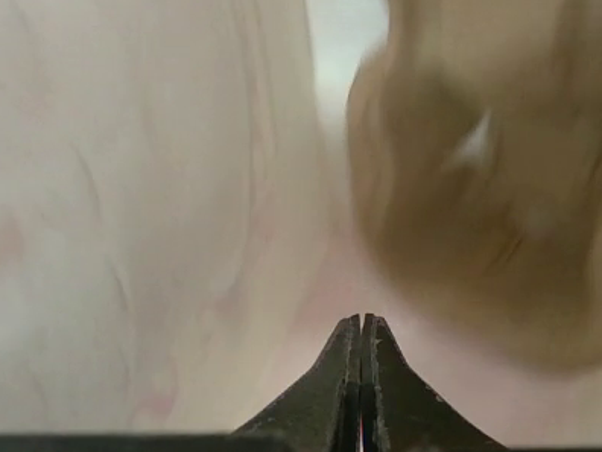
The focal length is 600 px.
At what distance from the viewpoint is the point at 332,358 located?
4.41 inches

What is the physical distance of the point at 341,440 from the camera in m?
0.076

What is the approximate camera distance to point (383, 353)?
113 mm

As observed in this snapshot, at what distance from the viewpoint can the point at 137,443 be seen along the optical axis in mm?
35
